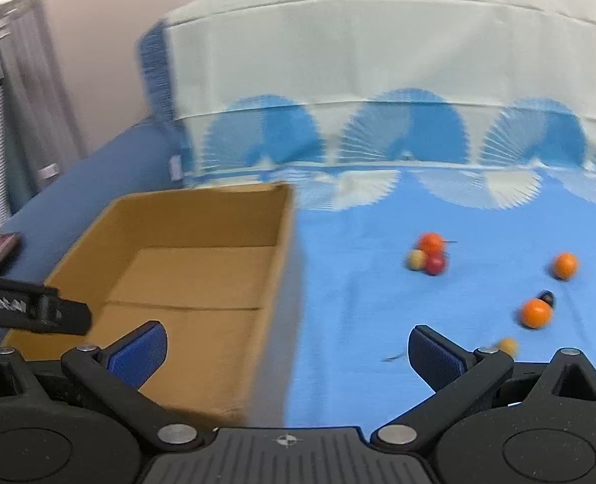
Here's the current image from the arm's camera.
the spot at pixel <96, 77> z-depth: 0.934m.
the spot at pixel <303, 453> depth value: 0.053m.
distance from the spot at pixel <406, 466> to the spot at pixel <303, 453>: 0.017m.
